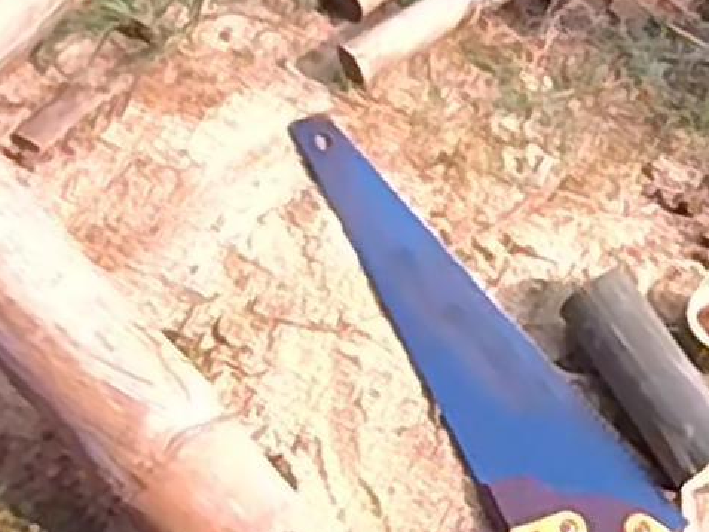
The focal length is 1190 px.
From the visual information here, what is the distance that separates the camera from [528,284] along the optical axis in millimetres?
969

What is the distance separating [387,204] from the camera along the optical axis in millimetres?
998

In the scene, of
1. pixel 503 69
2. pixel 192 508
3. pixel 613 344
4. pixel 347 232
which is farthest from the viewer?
pixel 503 69

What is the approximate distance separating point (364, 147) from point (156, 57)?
19.4 centimetres

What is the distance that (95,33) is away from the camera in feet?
3.42

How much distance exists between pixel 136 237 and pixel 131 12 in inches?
8.58

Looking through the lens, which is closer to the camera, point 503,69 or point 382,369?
point 382,369

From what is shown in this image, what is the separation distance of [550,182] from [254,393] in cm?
32.1

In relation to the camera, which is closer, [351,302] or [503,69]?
[351,302]

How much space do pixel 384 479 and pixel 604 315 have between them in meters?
0.20

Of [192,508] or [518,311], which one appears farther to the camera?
[518,311]

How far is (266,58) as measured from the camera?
1.06 metres

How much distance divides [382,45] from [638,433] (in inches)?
15.47

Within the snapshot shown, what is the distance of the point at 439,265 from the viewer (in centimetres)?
97.0

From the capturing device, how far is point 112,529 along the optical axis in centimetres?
83.7

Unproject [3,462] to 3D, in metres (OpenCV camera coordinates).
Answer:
(-0.249, 0.140, 0.864)

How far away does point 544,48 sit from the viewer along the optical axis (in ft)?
3.60

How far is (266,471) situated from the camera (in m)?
0.77

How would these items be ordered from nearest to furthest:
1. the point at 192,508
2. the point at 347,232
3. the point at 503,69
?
1. the point at 192,508
2. the point at 347,232
3. the point at 503,69

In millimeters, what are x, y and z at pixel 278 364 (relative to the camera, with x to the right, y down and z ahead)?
(-58, 75, 915)

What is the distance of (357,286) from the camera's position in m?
0.95

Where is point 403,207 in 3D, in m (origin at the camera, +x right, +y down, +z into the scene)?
(0.041, -0.049, 1.000)

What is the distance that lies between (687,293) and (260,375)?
1.156 ft
